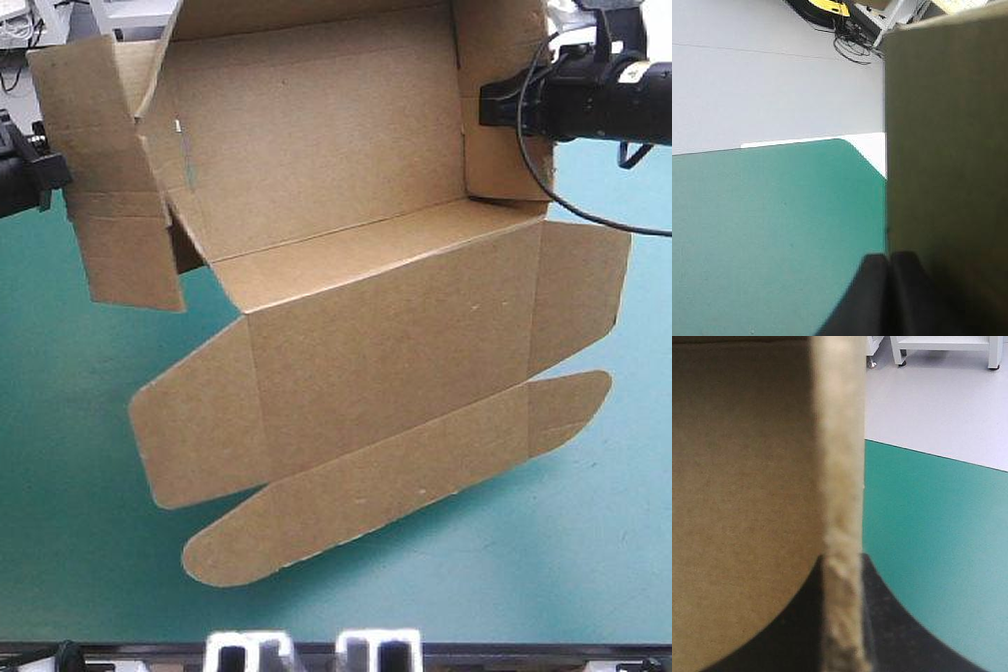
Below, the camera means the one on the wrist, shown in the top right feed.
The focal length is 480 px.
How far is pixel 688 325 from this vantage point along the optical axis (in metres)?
0.53

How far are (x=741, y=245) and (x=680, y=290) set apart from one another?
0.11 metres

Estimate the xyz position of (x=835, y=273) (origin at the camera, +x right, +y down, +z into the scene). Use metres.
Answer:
(-0.006, 0.153, 0.700)

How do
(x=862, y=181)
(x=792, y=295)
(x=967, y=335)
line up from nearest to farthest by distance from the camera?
(x=967, y=335)
(x=792, y=295)
(x=862, y=181)

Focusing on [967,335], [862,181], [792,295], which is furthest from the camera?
[862,181]

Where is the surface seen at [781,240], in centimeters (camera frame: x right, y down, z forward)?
(-8.2, 10.3, 69.4)

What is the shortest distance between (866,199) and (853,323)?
809 mm

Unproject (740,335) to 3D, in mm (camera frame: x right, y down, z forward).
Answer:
(-110, 187, 553)

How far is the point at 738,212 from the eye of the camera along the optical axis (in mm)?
694

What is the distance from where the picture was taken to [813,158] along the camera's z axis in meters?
0.90

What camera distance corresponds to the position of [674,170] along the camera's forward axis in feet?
2.28

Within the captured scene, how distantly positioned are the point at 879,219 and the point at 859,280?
30.37 inches

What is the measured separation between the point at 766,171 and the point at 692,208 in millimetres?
164

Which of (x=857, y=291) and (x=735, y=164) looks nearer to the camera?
(x=857, y=291)

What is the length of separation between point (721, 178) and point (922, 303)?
669 millimetres

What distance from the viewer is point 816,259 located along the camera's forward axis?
2.304 ft

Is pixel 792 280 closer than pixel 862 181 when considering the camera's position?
Yes

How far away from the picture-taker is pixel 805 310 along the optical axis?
24.48 inches

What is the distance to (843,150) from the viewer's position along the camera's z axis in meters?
0.98

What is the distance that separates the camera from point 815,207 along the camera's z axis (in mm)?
793

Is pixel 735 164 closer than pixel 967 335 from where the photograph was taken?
No

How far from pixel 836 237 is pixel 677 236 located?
247 mm

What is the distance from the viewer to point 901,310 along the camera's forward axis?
89mm
